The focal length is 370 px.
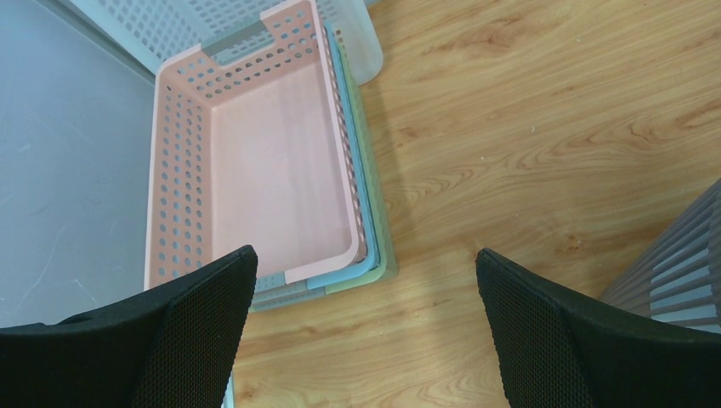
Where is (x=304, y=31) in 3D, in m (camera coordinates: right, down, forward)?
(-0.070, -0.199, 0.412)

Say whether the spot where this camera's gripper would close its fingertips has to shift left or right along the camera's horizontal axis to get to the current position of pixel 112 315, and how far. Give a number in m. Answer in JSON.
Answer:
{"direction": "left", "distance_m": 0.053}

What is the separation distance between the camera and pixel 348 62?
1.485 feet

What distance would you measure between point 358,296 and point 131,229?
11.55 inches

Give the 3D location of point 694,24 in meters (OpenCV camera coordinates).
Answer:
(0.351, -0.197, 0.390)

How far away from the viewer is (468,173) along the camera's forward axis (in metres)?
0.423

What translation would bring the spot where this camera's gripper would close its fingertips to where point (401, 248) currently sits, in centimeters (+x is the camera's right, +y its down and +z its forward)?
(4.1, 2.8, 27.3)

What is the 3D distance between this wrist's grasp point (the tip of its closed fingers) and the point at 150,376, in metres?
0.087

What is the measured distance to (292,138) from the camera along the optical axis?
0.435 metres

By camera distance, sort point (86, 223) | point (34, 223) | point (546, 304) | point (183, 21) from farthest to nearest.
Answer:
point (183, 21) → point (86, 223) → point (34, 223) → point (546, 304)

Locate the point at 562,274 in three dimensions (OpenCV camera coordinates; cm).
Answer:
(19.2, 6.5, 35.9)

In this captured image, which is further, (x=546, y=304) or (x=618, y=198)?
(x=618, y=198)

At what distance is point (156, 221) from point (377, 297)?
242 mm

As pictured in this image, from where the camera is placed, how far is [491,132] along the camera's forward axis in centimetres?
43.0

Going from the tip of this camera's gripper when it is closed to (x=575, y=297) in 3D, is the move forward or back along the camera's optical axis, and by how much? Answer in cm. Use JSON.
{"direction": "back", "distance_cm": 5.6}

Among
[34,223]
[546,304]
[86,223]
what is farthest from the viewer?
[86,223]

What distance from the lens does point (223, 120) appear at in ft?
1.577

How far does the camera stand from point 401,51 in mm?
511

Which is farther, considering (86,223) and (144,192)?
(144,192)

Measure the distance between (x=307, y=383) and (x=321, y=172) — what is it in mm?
238

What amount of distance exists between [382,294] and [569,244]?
20.1cm

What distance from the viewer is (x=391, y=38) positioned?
52.5 centimetres

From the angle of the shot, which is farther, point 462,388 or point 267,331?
point 267,331

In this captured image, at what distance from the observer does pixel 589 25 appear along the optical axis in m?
0.430

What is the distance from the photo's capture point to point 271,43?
42.3cm

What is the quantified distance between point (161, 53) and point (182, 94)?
56 millimetres

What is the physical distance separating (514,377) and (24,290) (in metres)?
0.417
